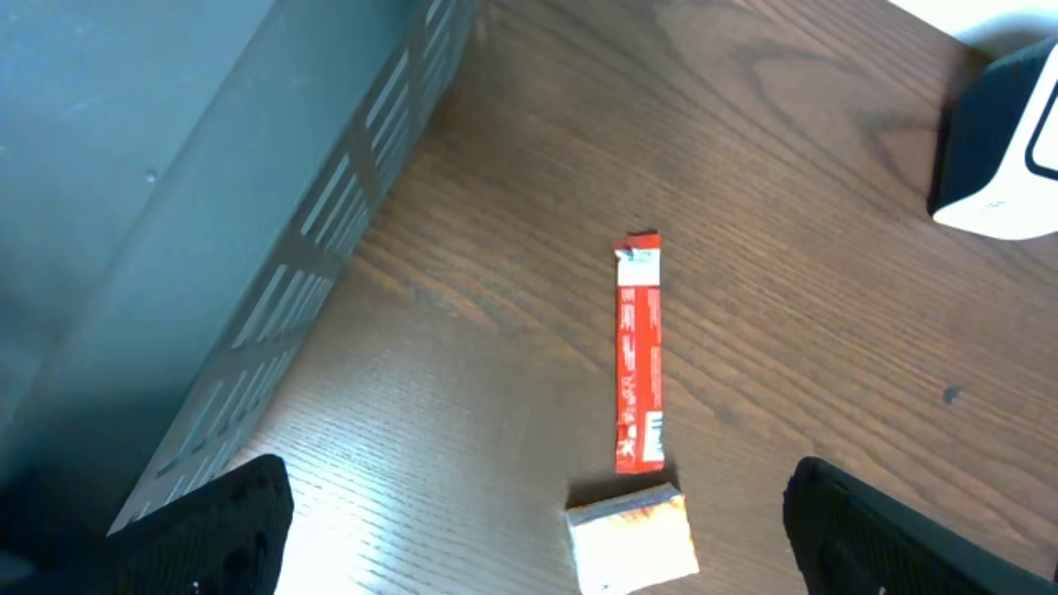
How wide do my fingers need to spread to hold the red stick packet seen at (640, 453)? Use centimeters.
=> 2.8
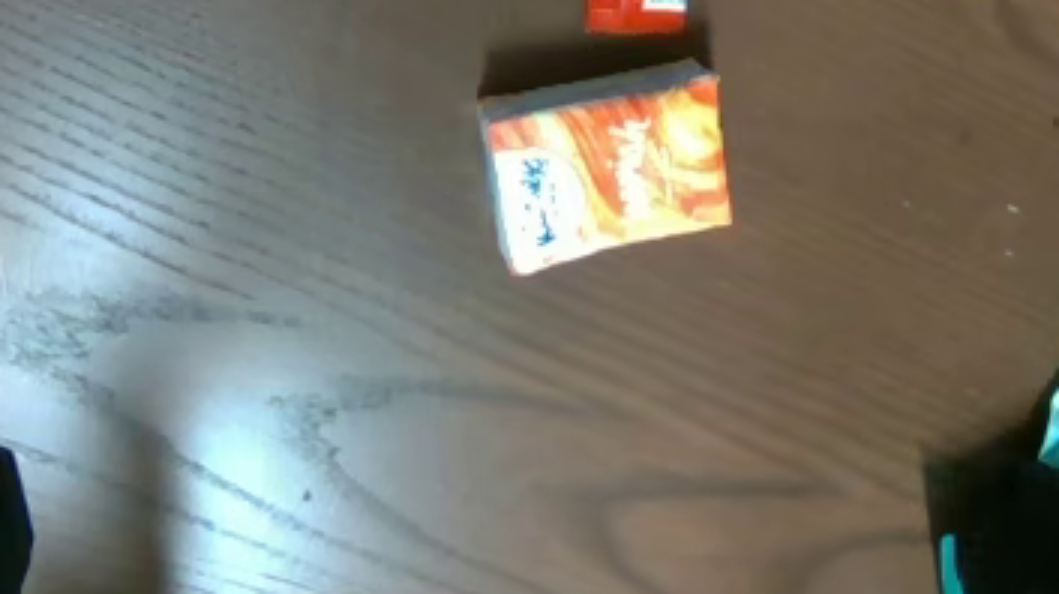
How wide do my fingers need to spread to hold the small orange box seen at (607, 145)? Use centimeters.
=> 5.2
